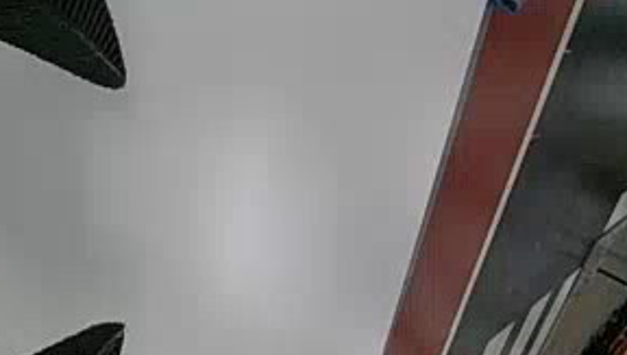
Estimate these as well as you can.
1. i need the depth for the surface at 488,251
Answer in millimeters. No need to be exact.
Close to 3243 mm.
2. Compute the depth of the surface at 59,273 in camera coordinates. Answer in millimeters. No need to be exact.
Somewhere near 263 mm.
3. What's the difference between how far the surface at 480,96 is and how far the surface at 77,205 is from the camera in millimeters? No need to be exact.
2072 mm, approximately.
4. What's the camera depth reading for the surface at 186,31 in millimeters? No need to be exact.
Roughly 259 mm from the viewpoint.
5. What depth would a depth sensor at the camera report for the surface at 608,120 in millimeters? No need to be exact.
About 3971 mm from the camera.
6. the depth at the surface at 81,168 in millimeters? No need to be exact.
About 249 mm from the camera.
